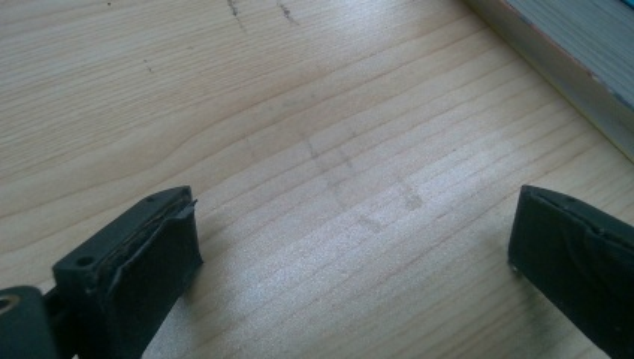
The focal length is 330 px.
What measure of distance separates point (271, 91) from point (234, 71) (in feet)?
0.064

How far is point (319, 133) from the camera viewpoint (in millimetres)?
118

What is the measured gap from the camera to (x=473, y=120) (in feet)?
0.391

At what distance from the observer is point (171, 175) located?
0.366 feet

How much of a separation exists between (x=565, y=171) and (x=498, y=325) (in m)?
0.059

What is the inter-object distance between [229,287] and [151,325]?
2.9cm

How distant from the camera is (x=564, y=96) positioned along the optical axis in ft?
0.401

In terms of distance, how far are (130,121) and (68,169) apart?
2.7 cm

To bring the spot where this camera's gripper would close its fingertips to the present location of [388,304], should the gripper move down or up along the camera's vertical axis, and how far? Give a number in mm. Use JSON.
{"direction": "down", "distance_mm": 28}

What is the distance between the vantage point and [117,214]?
106 millimetres

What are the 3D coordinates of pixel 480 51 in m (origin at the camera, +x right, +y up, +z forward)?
(0.068, 0.053, 0.134)

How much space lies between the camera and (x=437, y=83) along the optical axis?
12.7 cm

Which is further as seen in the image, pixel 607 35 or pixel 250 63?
pixel 250 63

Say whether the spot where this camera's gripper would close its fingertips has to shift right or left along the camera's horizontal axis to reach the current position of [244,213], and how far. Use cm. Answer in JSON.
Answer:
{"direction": "left", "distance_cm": 3.3}

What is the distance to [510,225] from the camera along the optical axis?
0.102 meters

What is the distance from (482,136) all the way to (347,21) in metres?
0.076

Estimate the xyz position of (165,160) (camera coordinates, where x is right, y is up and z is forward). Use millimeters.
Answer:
(-54, 7, 114)

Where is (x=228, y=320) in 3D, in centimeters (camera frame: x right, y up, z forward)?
(-2.5, -4.0, 9.2)

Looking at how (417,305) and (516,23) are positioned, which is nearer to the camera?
(417,305)

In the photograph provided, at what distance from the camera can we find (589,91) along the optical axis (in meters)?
0.110

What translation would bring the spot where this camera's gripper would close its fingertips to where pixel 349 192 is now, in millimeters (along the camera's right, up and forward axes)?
(1, 3, -6)

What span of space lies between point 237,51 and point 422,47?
78 mm

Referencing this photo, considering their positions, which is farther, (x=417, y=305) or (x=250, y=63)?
(x=250, y=63)

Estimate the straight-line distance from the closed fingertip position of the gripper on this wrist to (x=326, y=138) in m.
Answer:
0.023

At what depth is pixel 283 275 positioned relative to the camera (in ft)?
0.316
